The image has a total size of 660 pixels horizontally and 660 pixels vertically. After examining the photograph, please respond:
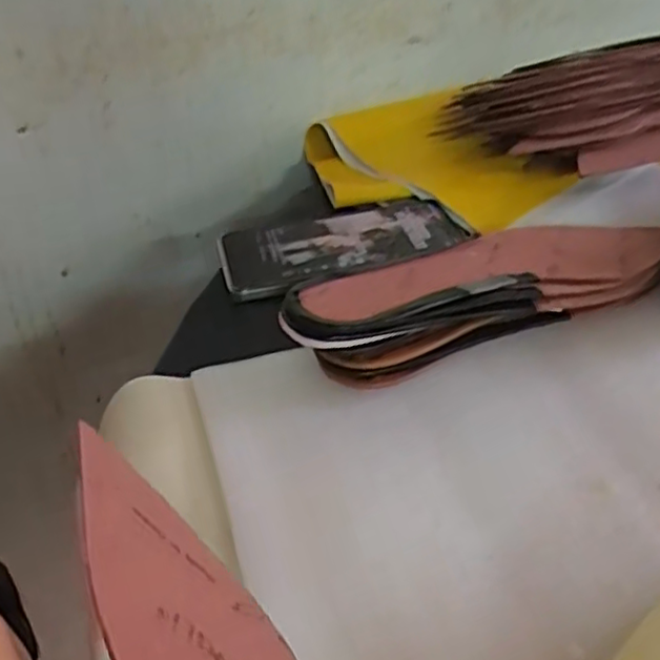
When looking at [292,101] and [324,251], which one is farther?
[292,101]

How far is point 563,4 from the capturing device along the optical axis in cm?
65.5

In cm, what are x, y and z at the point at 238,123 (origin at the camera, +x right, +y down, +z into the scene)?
(-7.6, -17.1, 58.5)

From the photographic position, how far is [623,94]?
22.26 inches

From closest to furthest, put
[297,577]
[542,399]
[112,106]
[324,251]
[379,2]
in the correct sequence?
[297,577] < [542,399] < [324,251] < [112,106] < [379,2]

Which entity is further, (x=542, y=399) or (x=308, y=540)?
(x=542, y=399)

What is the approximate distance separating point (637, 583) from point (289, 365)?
197mm

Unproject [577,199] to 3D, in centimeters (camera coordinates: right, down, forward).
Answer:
(18.7, -9.9, 53.2)

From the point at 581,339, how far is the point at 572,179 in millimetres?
190

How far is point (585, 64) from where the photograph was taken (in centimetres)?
55.3

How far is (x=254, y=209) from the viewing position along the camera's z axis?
619 mm

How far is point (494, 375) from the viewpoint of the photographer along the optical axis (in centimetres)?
37.4

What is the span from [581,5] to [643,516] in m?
0.528

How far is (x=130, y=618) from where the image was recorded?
0.173 metres

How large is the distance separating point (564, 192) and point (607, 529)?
0.975 feet

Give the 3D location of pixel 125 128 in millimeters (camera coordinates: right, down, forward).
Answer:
(-158, -156, 547)

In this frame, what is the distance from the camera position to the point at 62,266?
0.577 meters

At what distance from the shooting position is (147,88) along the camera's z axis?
0.533 metres

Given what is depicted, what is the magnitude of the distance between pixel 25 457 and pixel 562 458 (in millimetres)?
530

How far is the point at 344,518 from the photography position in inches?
12.52

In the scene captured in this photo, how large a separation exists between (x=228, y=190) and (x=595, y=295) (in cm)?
33.7

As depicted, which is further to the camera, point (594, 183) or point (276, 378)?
point (594, 183)

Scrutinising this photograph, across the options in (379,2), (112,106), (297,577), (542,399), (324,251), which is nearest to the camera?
(297,577)
